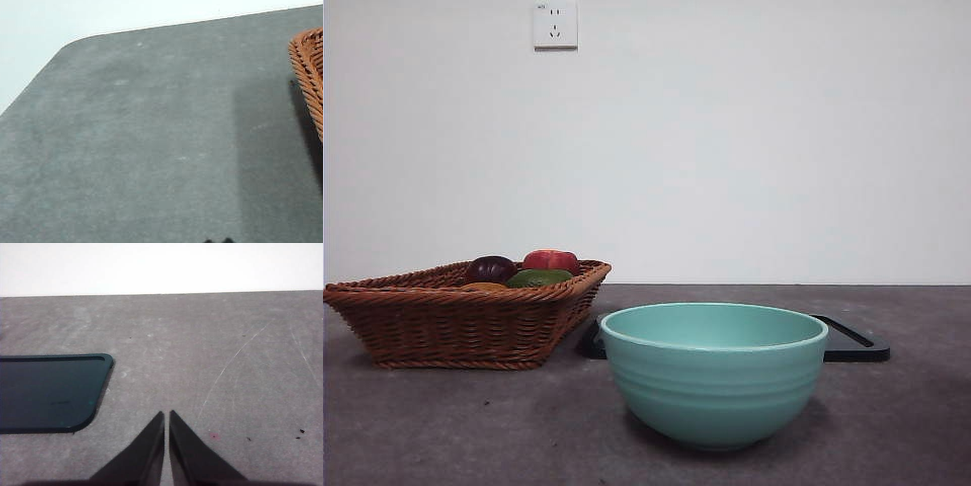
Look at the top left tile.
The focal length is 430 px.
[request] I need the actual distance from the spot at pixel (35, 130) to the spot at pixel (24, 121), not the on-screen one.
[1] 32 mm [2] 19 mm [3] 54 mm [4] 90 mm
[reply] 1
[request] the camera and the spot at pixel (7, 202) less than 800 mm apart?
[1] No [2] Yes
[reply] 2
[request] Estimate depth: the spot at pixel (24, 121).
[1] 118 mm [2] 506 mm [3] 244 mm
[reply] 2
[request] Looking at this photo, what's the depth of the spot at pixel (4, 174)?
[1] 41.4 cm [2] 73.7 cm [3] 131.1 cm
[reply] 1
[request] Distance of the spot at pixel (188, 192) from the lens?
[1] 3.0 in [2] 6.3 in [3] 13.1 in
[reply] 3
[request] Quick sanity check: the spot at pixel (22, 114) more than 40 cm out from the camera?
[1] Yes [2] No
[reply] 1
